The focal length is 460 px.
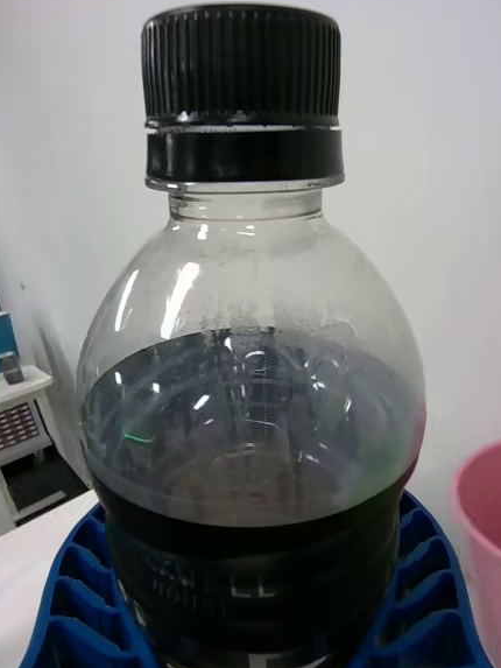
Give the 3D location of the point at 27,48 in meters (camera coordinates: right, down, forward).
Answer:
(-0.503, -0.645, 1.030)

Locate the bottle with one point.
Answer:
(251, 431)

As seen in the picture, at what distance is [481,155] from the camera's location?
34.2 centimetres

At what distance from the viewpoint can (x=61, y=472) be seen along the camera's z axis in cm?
284.6

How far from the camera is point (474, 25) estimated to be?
0.316 m

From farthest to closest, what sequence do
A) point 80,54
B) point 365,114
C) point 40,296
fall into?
point 40,296 > point 80,54 > point 365,114

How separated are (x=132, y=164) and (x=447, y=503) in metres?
0.720

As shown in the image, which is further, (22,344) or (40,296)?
(22,344)

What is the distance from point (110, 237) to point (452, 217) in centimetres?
80.4

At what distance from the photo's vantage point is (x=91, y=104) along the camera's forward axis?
86.5 cm

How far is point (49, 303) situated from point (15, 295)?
681 millimetres

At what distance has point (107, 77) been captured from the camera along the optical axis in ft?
2.545

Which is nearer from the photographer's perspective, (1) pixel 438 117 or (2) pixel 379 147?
(1) pixel 438 117

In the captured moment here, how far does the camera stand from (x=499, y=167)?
0.335 meters

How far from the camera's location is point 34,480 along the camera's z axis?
2796 millimetres

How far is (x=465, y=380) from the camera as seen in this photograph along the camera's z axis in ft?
1.373

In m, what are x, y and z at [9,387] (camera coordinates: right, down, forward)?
(-0.802, 0.179, 1.515)

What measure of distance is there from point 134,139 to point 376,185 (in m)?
0.512
